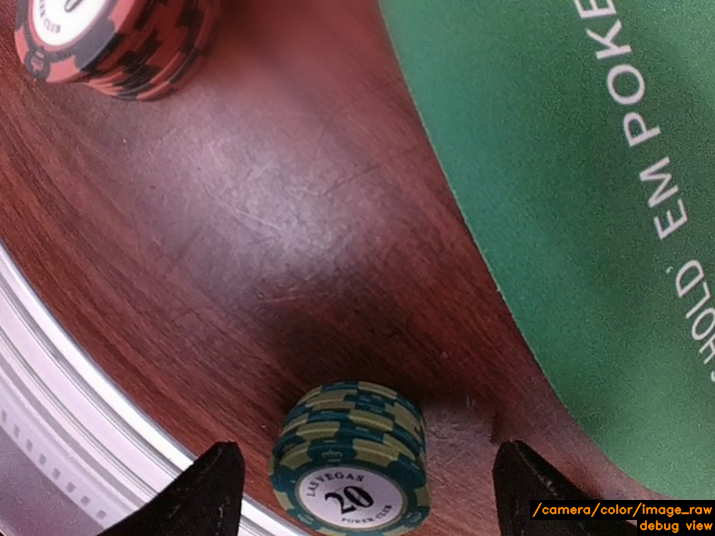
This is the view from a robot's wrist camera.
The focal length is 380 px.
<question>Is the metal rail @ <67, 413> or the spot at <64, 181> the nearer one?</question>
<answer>The spot at <64, 181>.</answer>
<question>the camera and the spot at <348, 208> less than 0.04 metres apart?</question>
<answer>No.</answer>
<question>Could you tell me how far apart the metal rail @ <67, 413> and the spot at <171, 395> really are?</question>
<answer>0.071 metres.</answer>
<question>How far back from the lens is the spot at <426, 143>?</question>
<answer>0.077 metres.</answer>
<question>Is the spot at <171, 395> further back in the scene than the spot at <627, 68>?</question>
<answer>Yes.</answer>
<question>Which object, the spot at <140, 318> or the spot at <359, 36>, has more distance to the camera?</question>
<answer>The spot at <140, 318>.</answer>
